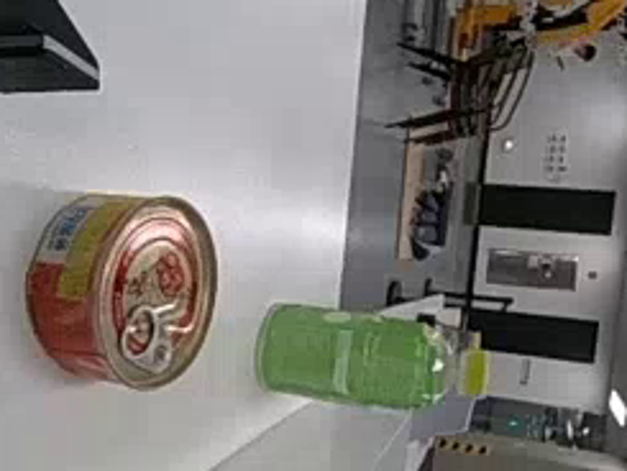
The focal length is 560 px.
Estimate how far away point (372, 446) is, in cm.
38.5
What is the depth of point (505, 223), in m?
10.690
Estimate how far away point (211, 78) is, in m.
0.302
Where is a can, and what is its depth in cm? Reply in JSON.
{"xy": [121, 293], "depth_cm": 19.6}
